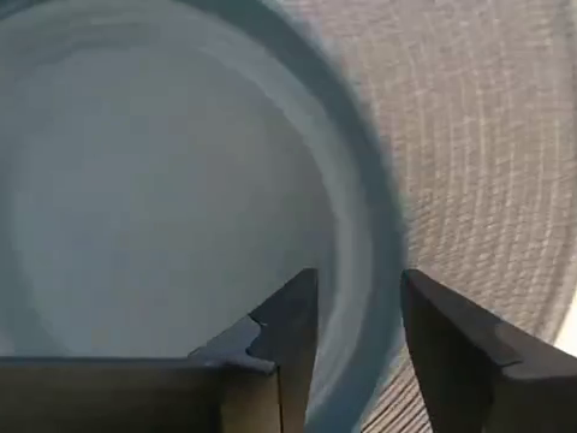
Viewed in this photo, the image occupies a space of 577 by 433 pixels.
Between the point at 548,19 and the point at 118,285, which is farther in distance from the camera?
the point at 118,285

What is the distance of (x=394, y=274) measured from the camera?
147mm

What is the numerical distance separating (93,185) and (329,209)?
0.330 feet

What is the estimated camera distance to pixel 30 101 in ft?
0.570

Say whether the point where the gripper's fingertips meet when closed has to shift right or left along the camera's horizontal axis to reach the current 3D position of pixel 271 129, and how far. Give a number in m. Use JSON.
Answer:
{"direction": "left", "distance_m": 0.027}

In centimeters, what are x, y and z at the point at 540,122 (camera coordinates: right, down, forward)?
(9.2, -3.5, 13.4)

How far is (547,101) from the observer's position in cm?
13.3

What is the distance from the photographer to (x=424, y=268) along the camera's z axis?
145 millimetres

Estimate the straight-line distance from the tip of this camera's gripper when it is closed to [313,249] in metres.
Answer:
0.045

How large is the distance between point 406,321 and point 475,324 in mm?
24

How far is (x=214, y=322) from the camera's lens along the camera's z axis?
162 millimetres

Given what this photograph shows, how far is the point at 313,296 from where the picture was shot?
0.084 meters

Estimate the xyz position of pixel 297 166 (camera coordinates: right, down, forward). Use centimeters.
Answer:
(0.4, -1.9, 15.3)

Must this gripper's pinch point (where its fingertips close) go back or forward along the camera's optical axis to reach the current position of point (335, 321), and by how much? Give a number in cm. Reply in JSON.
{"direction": "forward", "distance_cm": 4.1}

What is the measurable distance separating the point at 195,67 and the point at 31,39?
67 mm

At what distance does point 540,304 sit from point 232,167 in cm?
13.2

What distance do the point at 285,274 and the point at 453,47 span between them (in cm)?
10.6

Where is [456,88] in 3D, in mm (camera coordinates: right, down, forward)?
(62, -47, 139)

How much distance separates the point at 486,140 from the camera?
0.453 feet

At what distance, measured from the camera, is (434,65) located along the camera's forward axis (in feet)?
0.457

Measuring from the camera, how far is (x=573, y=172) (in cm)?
13.3

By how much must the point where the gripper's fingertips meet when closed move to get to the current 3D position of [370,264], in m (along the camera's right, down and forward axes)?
(0.011, -0.002, 0.039)

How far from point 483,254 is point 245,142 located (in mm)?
103

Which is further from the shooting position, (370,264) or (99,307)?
(99,307)

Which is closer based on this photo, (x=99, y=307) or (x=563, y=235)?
(x=563, y=235)
